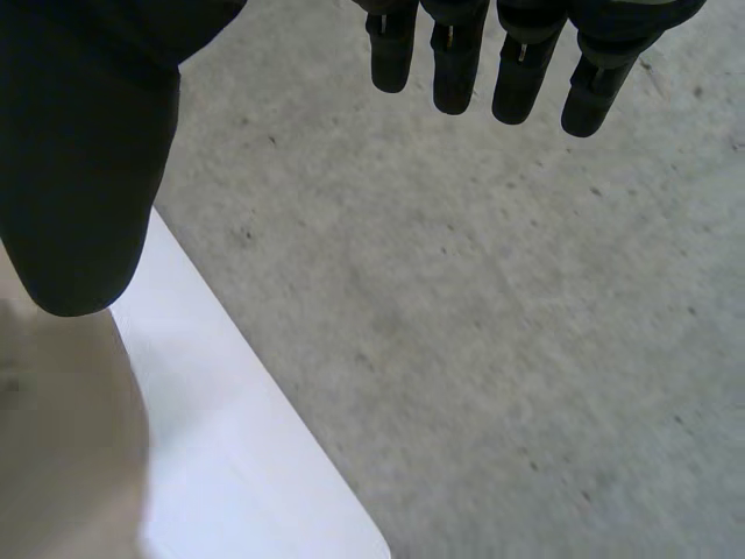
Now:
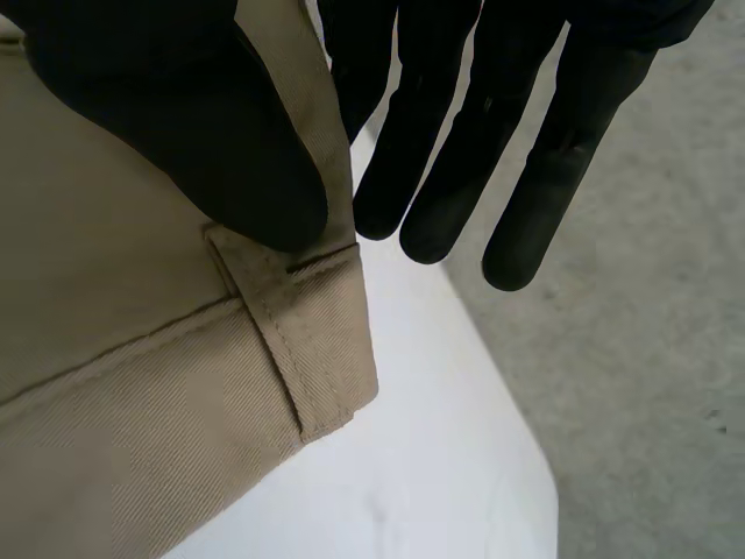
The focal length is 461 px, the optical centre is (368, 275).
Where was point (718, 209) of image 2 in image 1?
[496, 256]
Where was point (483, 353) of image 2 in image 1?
[301, 430]
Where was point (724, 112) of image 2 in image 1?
[485, 169]
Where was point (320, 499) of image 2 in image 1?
out of view
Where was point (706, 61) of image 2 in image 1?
[463, 125]
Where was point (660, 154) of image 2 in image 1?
[441, 209]
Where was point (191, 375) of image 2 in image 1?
out of view
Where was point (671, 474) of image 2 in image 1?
[499, 520]
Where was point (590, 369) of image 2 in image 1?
[411, 428]
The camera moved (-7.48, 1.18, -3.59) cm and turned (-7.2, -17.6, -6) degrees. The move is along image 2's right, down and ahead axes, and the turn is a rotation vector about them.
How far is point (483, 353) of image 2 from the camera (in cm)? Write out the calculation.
In image 1: (301, 430)
Lens distortion: small
Corrected for the turn = (301, 430) rotated by (7.2, 17.6, 6) degrees = (431, 367)
Disparity in x = 431 - 483 = -52 px
Pixels from centre = 431 - 368 = 63 px
Depth = (focal length * move right - pixels from centre * move ahead) / disparity = (461 * (-7.48) - 63 * (-3.59)) / (-52) = (-3448.28 - (-226.17)) / (-52) = -3222.11 / (-52) = 62.0 cm
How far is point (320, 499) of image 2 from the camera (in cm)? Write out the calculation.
In image 1: out of view, so can't triangulate
Depth by eye: about 24.5 cm
